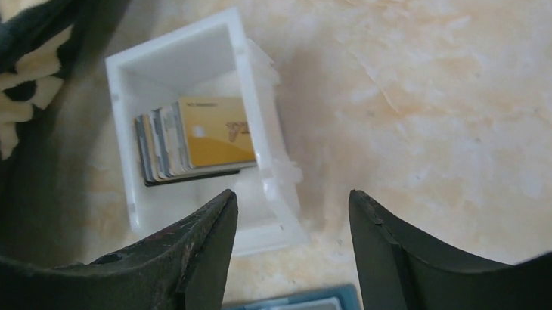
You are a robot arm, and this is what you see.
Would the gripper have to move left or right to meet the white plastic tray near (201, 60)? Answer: left
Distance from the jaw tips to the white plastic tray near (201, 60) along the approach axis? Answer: 6.4 in
